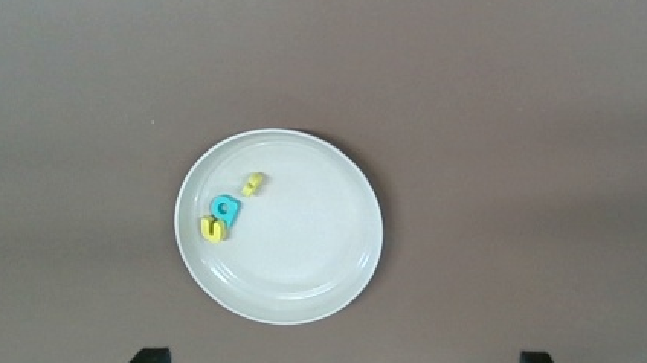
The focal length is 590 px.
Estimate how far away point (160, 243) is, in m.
0.594
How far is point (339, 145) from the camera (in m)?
0.562
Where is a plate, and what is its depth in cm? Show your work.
Location: (299, 253)
Endpoints: (176, 226), (382, 226)
Size in the image = 382 − 176 = 206 px
Real size ≈ 19.8 cm
Distance = focal length × real size / size in the image = 590 × 19.8 / 206 = 56.7 cm
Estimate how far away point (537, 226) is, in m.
0.576
